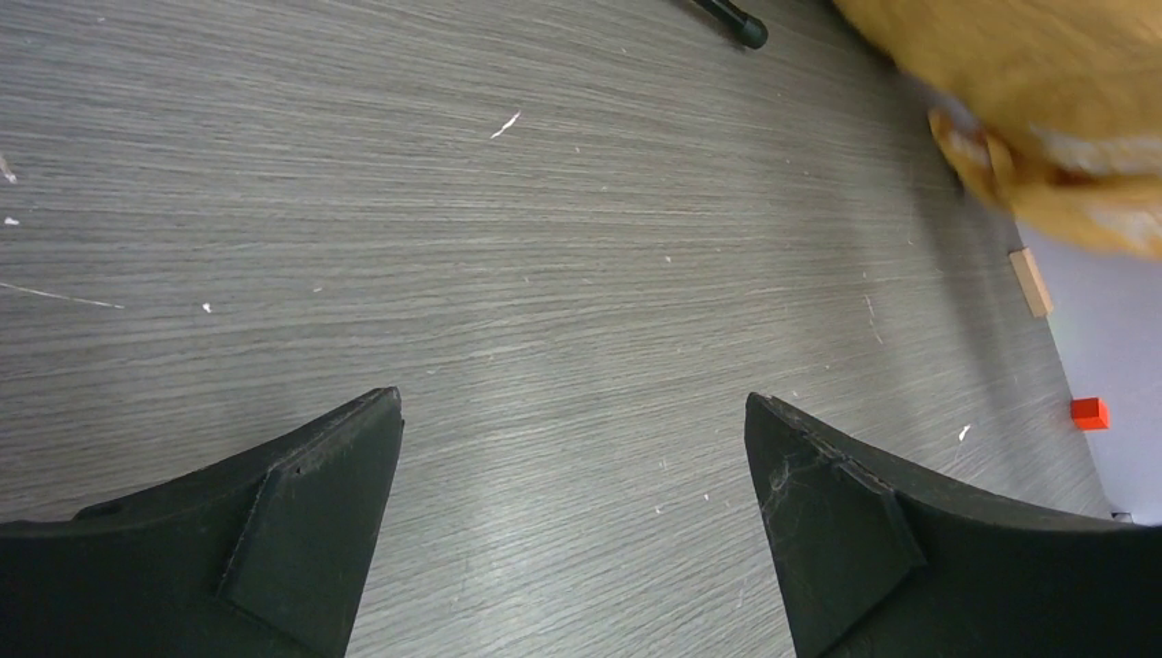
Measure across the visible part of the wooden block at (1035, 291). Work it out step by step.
True size ≈ 7.6 cm
Endpoints: (1018, 251), (1045, 315)
Size in the image = √((1045 − 1018)² + (315 − 251)²) = 69 px
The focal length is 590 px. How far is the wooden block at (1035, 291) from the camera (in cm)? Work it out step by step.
Depth = focal length × true size / size in the image = 590 × 7.6 / 69 = 65.0 cm
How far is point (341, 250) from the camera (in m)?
0.23
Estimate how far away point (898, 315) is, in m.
0.47
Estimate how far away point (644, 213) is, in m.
0.33
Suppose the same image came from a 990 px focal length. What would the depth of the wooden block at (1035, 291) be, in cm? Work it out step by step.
Depth = focal length × true size / size in the image = 990 × 7.6 / 69 = 109.0 cm
